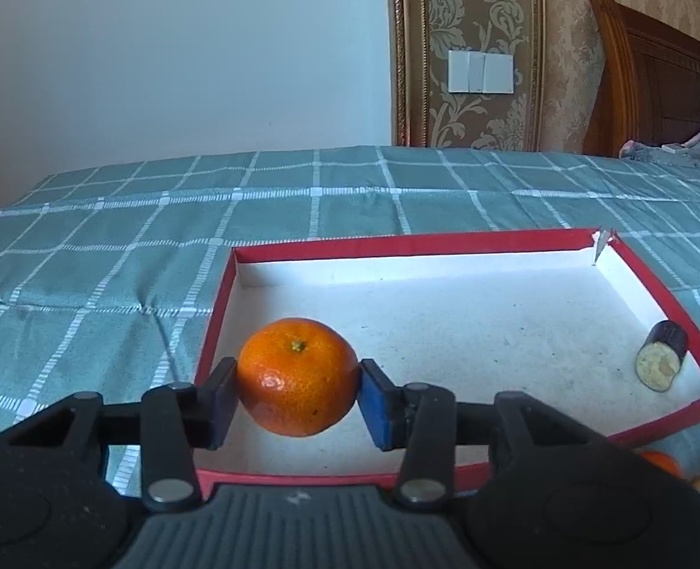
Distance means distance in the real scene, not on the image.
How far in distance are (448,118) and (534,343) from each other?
690 millimetres

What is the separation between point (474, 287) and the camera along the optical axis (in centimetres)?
32.2

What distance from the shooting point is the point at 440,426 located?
0.084 m

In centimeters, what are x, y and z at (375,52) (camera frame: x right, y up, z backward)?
(6.0, 44.9, -75.3)

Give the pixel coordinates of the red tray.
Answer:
(684, 316)

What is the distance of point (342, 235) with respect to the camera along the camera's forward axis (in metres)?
0.400

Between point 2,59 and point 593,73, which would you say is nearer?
point 2,59

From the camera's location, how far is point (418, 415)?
0.294 ft

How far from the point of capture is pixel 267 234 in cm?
40.1

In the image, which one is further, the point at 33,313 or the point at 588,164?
the point at 588,164

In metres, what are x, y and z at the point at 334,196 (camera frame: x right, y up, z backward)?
(-0.017, 0.098, -0.475)

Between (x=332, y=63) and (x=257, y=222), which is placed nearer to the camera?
(x=257, y=222)

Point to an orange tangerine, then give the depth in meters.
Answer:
(298, 376), 0.128 meters

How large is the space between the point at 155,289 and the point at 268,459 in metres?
0.188

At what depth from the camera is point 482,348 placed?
0.270m

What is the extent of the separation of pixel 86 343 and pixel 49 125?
27.92 inches

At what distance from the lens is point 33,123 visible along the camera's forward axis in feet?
2.215

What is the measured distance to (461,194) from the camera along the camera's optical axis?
0.481 metres

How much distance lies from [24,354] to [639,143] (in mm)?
1280
